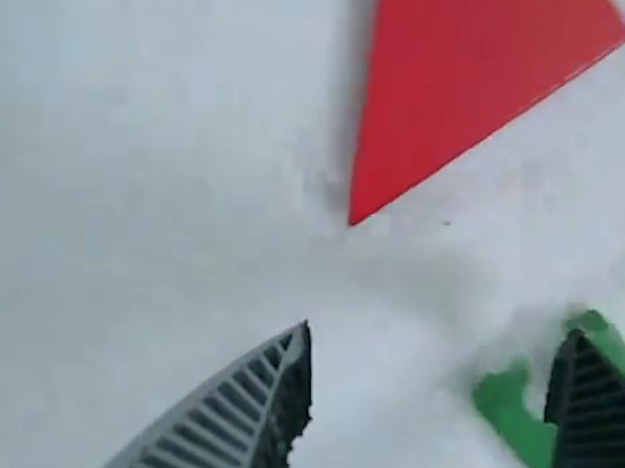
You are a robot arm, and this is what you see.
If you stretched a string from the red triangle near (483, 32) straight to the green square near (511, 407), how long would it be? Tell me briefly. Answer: Just about 8.0 centimetres.
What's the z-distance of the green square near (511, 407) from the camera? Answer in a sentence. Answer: The depth is 13.5 centimetres.
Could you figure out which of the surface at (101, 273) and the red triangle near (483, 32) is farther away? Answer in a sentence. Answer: The farther one is the surface at (101, 273).
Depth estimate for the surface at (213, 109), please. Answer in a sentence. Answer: That's 13.4 centimetres.
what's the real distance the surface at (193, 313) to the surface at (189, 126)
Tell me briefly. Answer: Approximately 4.3 centimetres.
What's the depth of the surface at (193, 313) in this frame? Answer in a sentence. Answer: Its depth is about 14.6 centimetres.
